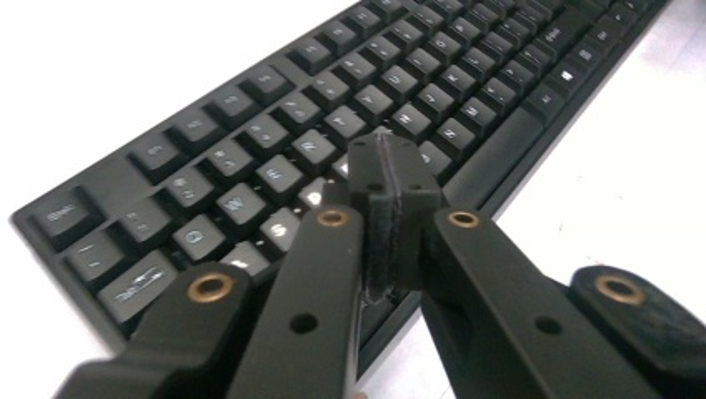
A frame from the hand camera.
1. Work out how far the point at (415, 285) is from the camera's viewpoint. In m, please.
0.093 meters.
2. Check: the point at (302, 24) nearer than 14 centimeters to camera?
No.
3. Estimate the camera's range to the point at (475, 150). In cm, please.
16.5 centimeters.
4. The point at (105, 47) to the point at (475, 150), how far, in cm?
19.6 centimeters.
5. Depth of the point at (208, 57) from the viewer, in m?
0.194 meters.
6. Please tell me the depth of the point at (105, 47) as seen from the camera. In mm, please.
189 millimeters.
